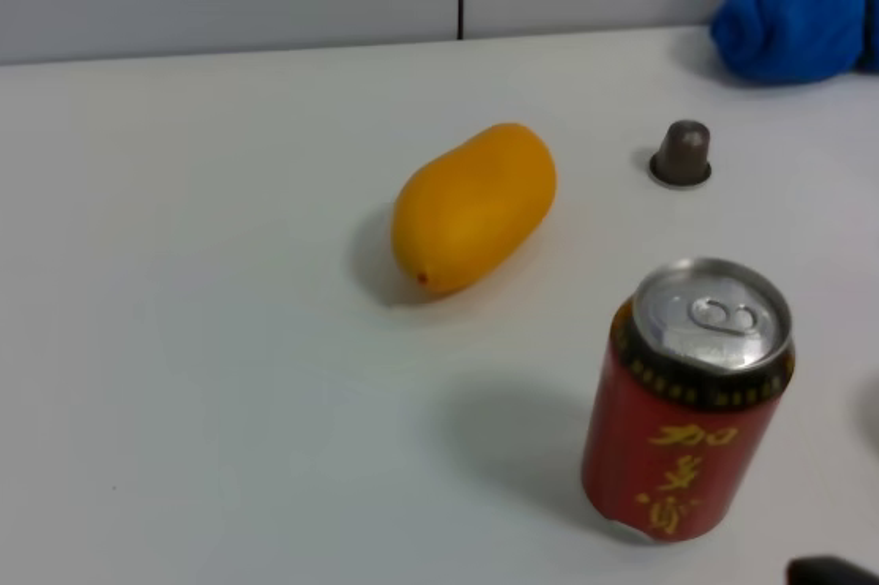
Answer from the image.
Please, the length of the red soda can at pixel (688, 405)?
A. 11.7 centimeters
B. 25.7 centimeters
A
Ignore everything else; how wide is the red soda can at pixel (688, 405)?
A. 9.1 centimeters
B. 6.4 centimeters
B
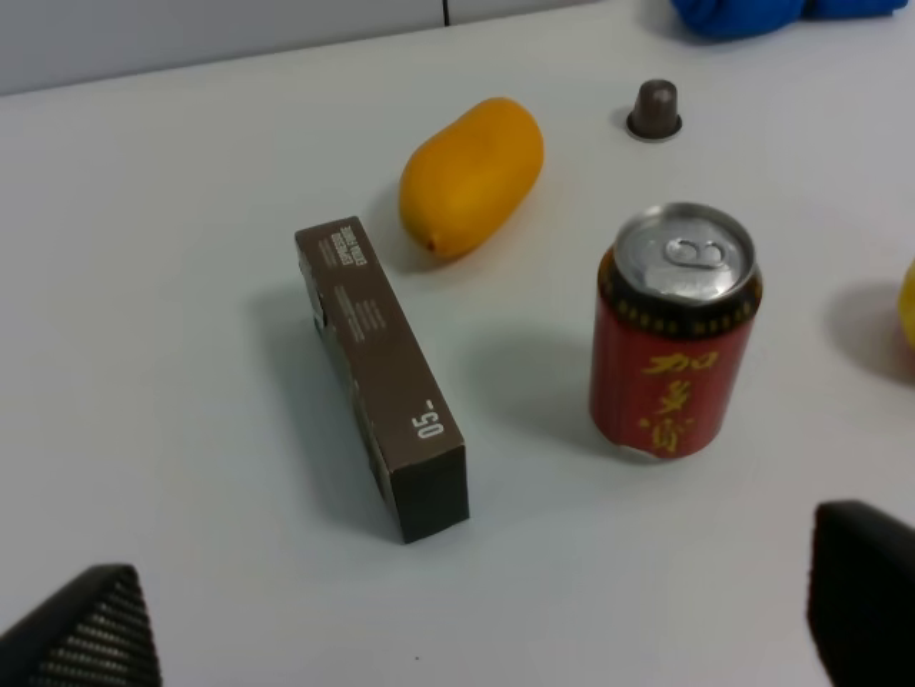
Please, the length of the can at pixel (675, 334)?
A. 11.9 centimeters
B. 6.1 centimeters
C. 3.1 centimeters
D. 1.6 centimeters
A
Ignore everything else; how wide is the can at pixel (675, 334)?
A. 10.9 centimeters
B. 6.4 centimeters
B
